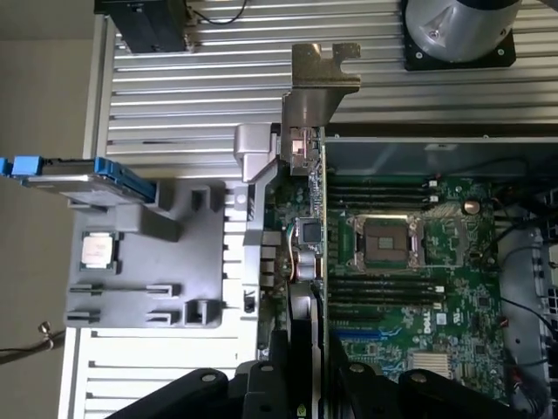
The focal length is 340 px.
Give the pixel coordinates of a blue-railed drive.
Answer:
(78, 175)

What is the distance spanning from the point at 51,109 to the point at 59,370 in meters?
1.109

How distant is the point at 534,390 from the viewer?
402 mm

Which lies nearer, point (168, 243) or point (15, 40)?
point (168, 243)

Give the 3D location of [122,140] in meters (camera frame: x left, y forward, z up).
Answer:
(0.239, 0.523, 0.113)

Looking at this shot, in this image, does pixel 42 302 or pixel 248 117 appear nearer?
pixel 248 117

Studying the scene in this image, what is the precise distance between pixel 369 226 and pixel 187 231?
0.250 meters

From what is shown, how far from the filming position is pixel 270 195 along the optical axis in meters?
0.440

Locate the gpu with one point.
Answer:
[307, 253]

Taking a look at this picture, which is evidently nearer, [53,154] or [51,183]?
[51,183]

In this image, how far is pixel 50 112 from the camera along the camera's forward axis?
1515 millimetres

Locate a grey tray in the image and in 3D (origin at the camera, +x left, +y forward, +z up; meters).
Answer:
(148,262), at (0.182, 0.481, -0.068)

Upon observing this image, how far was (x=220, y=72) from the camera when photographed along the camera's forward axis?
1.740 ft

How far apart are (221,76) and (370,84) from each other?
0.227 meters

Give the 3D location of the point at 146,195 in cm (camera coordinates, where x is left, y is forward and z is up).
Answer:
(16.9, 44.0, 2.4)

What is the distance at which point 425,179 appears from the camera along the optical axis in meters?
0.457

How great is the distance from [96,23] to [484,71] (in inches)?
24.45

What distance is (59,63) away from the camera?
155.3 cm

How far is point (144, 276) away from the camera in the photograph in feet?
1.566

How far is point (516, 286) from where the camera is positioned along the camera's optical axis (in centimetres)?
44.1

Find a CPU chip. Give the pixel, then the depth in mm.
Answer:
[98,251], 471 mm
